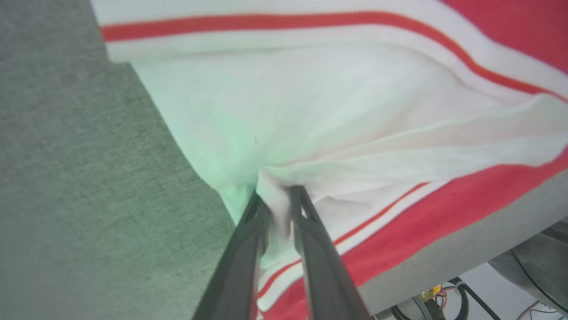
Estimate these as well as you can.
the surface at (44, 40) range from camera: 3.0 in.
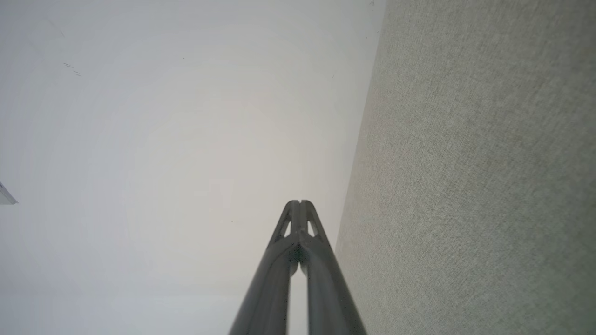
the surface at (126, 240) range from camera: 25.5 in.
